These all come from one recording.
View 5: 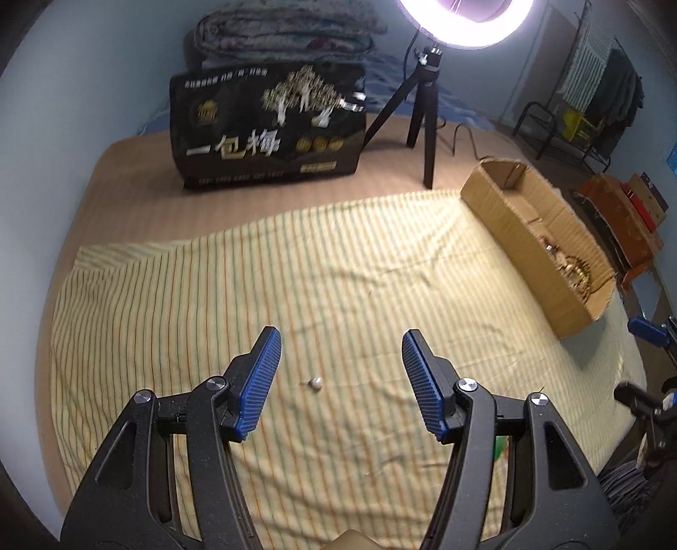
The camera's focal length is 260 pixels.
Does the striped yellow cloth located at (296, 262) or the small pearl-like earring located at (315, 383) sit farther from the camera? The striped yellow cloth lies farther out.
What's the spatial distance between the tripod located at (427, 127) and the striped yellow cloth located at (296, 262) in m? It's about 0.254 m.
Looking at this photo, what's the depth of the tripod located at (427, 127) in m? Maybe 0.305 m.
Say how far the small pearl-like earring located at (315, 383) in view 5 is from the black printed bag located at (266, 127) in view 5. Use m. Somewhere around 0.267 m.
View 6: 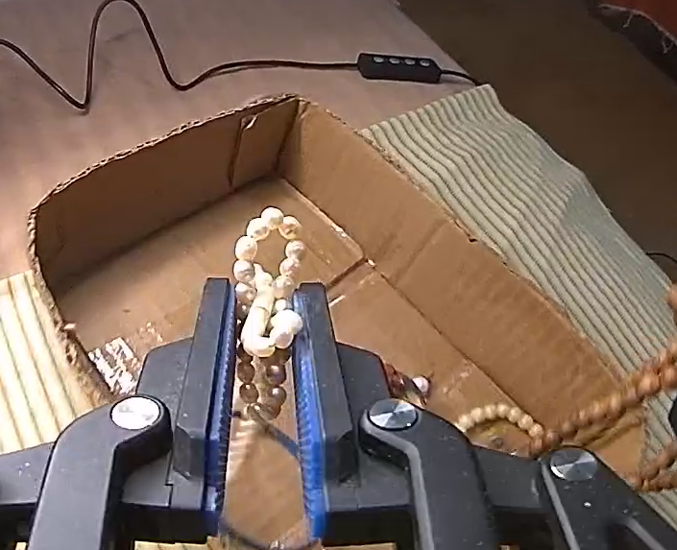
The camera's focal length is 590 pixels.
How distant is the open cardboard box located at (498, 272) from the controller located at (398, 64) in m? About 0.226 m.
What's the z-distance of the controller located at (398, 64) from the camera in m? Estimated at 0.439 m.
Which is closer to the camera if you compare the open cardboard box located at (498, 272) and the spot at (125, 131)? The open cardboard box located at (498, 272) is closer.
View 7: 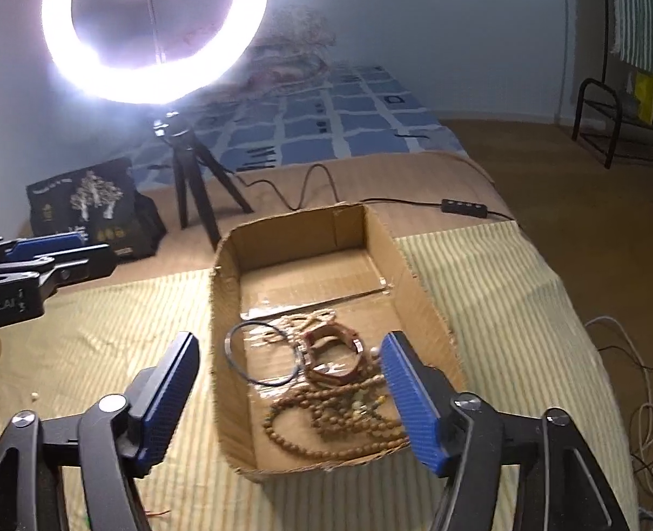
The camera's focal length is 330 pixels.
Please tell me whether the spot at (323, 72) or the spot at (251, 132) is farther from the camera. The spot at (323, 72) is further away.
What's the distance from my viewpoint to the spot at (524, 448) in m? The camera is 0.066 m from the spot at (524, 448).
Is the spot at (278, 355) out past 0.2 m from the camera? yes
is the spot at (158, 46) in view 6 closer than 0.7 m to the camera yes
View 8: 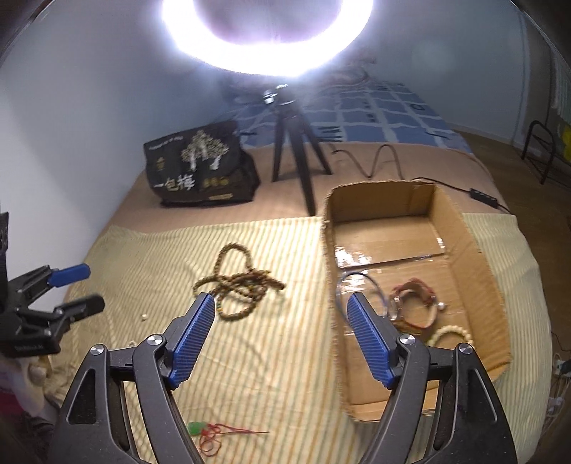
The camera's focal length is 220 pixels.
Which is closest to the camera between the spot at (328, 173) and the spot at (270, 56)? The spot at (270, 56), by the look of it.
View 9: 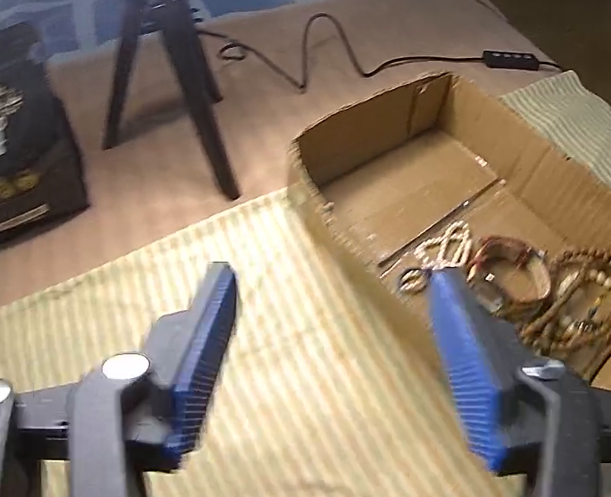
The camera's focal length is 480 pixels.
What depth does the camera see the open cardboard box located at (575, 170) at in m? About 0.306 m.
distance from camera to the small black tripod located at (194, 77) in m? It's 0.304 m away.
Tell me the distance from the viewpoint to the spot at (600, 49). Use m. The depth is 1.102 m.
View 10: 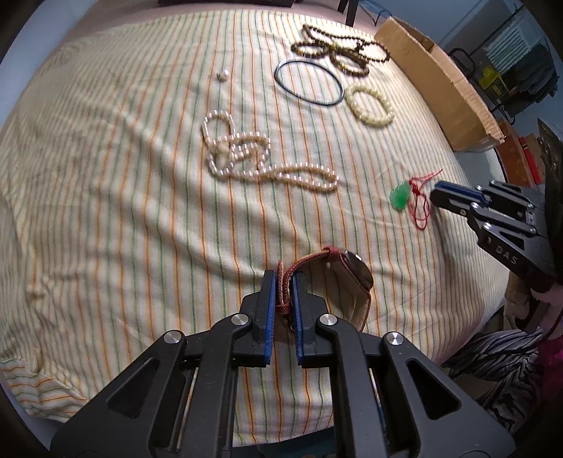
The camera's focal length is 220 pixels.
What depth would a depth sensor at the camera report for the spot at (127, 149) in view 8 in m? 0.523 m, roughly.
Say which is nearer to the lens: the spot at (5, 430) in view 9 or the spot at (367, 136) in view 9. The spot at (5, 430) in view 9, it seems.
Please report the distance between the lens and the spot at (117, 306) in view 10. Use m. Roughly 0.094 m.
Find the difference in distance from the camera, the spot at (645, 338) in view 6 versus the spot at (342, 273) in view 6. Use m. Something like 0.050 m.
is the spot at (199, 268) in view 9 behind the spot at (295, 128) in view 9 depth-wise no
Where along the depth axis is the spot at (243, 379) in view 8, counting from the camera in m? It's roughly 0.199 m from the lens.
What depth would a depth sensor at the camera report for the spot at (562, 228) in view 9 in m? It's about 0.336 m away.
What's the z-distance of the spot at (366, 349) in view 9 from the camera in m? About 0.293 m.
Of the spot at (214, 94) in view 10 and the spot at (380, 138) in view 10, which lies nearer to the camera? The spot at (214, 94) in view 10.
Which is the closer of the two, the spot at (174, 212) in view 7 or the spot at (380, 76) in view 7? The spot at (174, 212) in view 7 is nearer the lens.
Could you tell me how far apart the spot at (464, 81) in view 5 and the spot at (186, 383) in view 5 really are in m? The distance is about 2.111 m.
